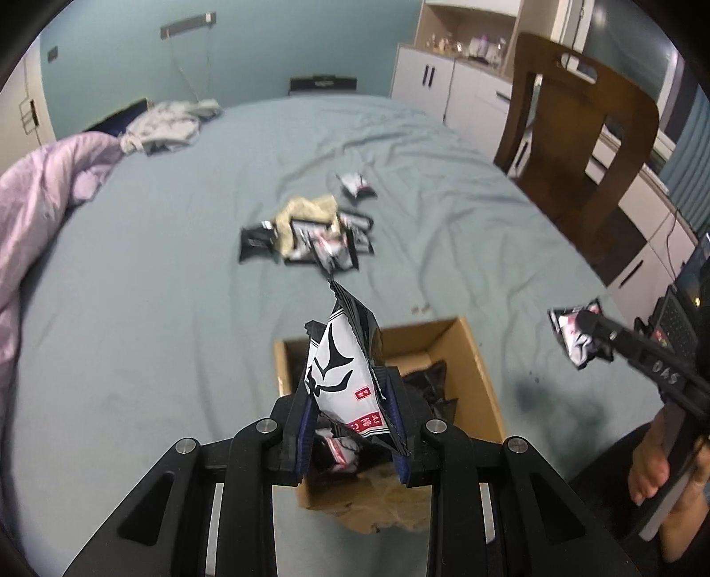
Prompt: What is the depth value of the open cardboard box seen at x=484, y=377?
Response: 8.6 in.

Prompt: What is the depth value of the blue-grey sheet seen at x=155, y=311?
Response: 11.0 in.

Prompt: What is the depth value of the single packet seen at x=355, y=184?
Response: 16.2 in.

Prompt: What is the depth value of the black-and-white snack packet seen at x=341, y=368?
Response: 4.0 in.

Prompt: What is the depth value of the grey garment seen at x=164, y=124?
Response: 19.6 in.

